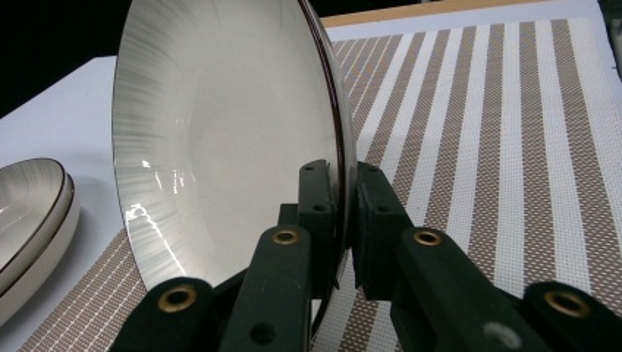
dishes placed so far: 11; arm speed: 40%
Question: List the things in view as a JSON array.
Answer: ["gripper", "plate", "stacked bowls", "striped placemat", "table"]

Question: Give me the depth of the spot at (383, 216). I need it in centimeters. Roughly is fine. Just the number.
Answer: 7

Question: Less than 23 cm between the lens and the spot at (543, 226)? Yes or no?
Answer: Yes

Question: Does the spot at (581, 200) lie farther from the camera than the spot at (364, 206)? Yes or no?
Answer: Yes

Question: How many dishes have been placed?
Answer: 11 dishes

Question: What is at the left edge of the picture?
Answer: stacked bowls or dishes

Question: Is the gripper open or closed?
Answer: closed on a plate

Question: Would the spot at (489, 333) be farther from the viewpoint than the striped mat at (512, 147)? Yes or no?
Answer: No

